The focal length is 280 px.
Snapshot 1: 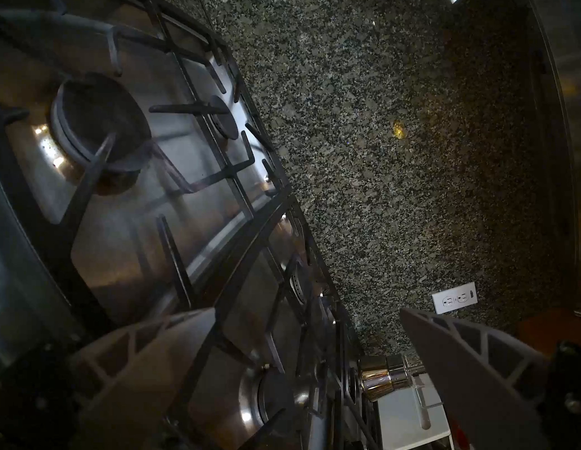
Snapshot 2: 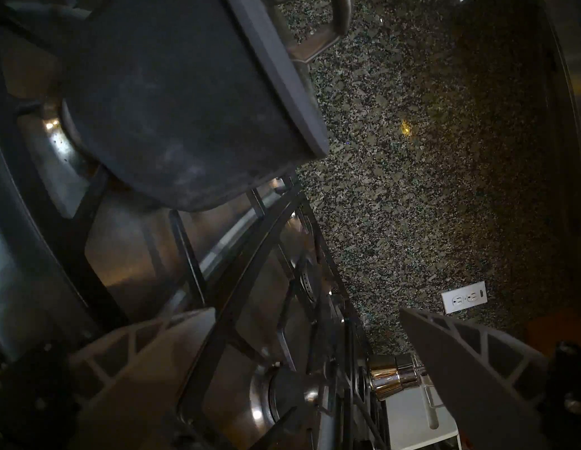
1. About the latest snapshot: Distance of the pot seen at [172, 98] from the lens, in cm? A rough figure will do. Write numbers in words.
Twelve centimetres.
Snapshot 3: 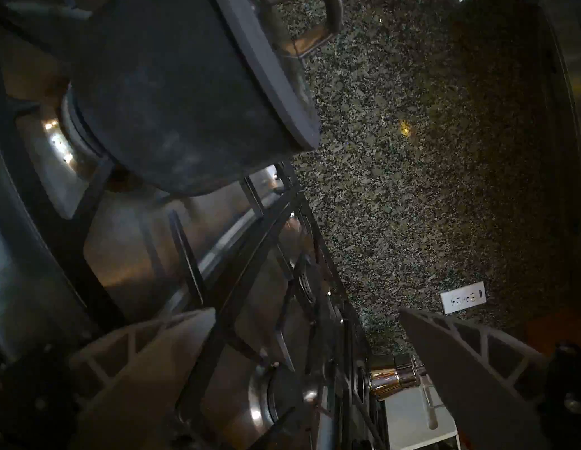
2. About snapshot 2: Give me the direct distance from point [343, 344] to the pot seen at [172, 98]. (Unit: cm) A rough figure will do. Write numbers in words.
Forty-six centimetres.
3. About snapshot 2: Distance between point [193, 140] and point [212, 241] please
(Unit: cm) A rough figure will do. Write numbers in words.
Ten centimetres.
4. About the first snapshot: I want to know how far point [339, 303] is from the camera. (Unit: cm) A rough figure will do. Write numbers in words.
Sixty-three centimetres.
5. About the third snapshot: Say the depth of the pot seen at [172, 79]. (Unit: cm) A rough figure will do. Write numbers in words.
Twelve centimetres.
